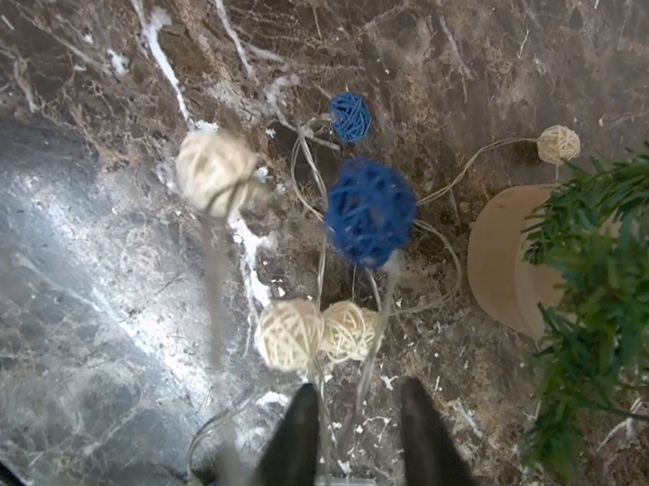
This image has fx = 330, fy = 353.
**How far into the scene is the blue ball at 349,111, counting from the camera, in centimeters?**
It's 22.3 cm away.

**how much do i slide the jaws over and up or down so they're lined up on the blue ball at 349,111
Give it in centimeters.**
Move the gripper 0.9 cm left and 4.3 cm up.

